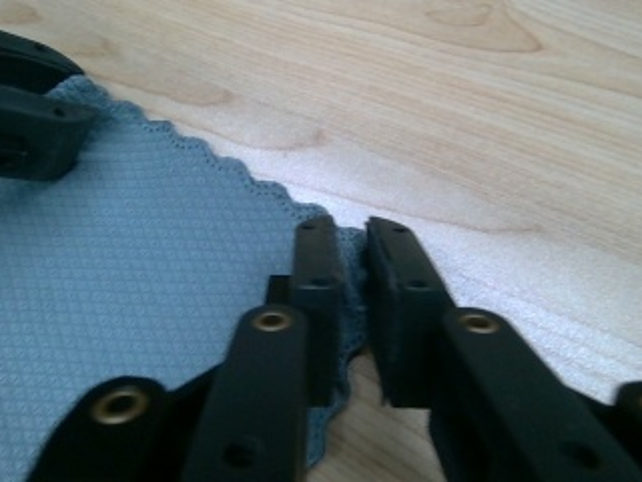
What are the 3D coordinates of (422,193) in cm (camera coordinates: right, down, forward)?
(2.8, -1.3, 12.2)

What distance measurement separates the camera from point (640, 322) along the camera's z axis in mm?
107

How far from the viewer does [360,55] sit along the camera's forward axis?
0.142 meters

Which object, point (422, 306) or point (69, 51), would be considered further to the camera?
point (69, 51)

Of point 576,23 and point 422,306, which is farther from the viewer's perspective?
point 576,23

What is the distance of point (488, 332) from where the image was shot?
0.066 meters

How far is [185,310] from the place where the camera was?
9.8cm

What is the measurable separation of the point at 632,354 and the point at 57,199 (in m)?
0.147

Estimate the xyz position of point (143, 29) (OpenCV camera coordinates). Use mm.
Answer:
(-62, -74, 150)

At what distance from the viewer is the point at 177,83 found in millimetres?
141

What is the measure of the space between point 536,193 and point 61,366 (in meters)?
0.126

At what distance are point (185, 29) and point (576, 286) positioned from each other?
0.477 feet

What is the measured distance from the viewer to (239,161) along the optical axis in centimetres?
11.7

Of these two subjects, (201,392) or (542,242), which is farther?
(542,242)

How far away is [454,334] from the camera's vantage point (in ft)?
0.216

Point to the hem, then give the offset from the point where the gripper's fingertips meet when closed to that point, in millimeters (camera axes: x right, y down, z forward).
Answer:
(354, 264), offset (0, -1, -14)

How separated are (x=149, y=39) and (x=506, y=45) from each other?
0.119 metres

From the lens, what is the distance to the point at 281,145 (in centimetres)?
13.0
